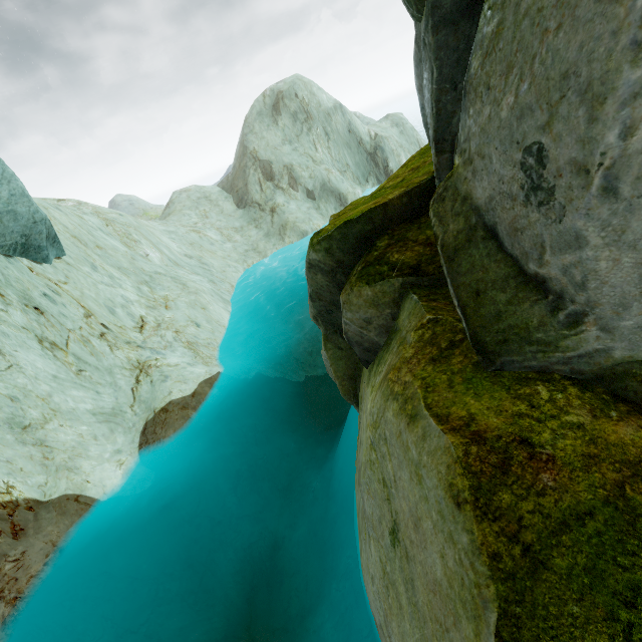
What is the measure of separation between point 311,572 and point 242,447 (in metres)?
5.66

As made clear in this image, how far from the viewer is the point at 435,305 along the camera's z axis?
450 cm

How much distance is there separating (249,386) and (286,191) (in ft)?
75.5

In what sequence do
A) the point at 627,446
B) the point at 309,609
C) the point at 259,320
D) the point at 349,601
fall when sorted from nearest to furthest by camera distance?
the point at 627,446, the point at 349,601, the point at 309,609, the point at 259,320

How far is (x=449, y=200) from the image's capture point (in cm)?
350

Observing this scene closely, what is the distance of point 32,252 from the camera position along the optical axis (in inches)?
537

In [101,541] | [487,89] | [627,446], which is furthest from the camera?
[101,541]

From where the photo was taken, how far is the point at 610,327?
250 cm

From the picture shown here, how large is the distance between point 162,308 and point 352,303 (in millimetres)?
15199

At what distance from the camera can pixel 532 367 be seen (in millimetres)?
2939

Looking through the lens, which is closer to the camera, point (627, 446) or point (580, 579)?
point (580, 579)

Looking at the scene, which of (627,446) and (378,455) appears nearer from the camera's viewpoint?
(627,446)

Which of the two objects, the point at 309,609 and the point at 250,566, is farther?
the point at 250,566

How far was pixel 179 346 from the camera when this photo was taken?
16.8 m

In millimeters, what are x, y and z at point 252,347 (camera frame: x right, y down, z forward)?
(-4375, 1692, 20438)

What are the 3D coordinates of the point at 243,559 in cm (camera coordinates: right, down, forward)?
(-278, 851, 1147)

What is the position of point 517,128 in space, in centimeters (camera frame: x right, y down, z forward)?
(152, -149, 248)

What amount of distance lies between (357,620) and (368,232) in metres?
9.57

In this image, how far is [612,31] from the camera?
5.77ft

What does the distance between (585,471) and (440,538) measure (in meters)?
1.32

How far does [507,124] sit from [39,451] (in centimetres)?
1618

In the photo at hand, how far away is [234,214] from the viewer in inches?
1305

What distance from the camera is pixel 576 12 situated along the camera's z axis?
192 centimetres
